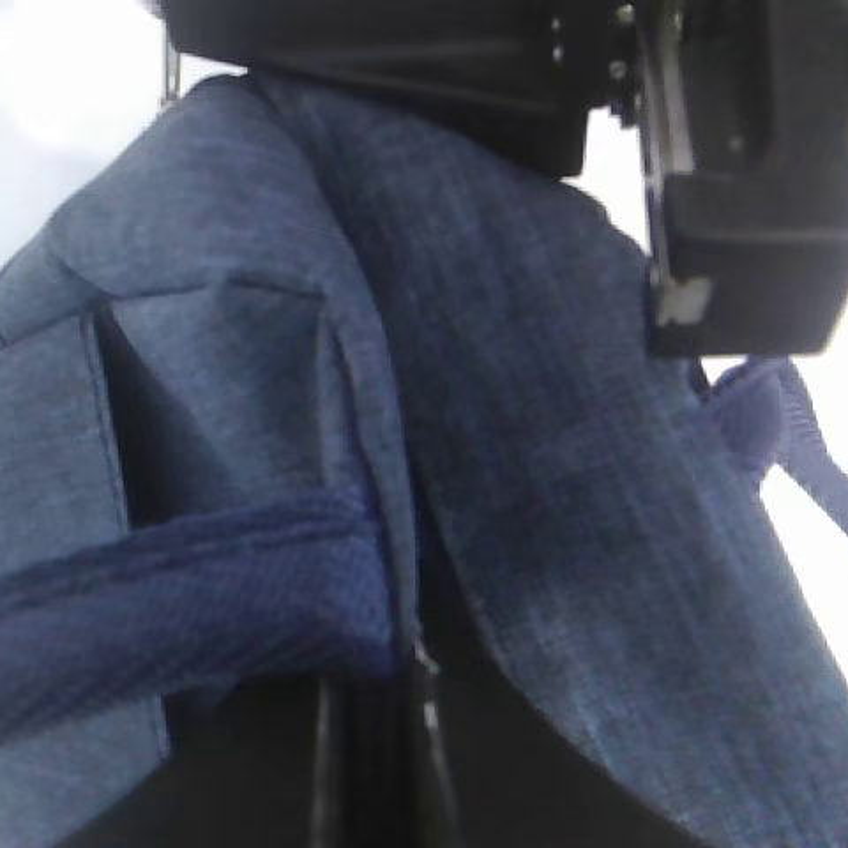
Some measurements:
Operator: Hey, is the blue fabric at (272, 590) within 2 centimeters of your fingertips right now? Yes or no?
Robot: no
